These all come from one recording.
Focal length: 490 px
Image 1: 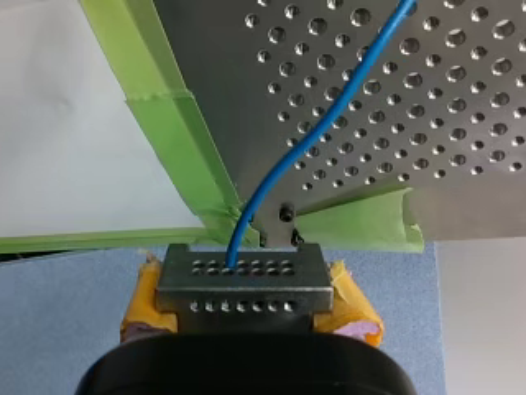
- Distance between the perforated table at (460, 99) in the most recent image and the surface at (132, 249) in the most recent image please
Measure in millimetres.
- 302 millimetres
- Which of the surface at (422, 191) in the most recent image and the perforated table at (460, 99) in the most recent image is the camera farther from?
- the surface at (422, 191) in the most recent image
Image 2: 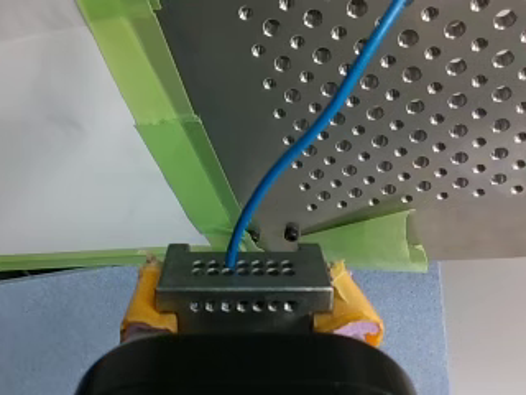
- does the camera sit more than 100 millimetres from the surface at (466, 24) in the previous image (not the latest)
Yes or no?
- yes
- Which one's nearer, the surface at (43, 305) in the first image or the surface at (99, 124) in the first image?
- the surface at (99, 124) in the first image
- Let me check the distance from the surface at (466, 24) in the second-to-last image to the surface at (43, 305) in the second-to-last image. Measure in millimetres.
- 452 millimetres
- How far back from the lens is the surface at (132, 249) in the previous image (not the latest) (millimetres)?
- 446 millimetres
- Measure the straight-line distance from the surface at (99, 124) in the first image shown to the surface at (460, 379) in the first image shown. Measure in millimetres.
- 577 millimetres
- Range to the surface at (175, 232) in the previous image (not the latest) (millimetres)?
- 412 millimetres
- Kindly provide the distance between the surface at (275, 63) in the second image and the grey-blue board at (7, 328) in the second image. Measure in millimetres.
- 428 millimetres
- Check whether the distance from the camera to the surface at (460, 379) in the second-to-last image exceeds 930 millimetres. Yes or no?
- no
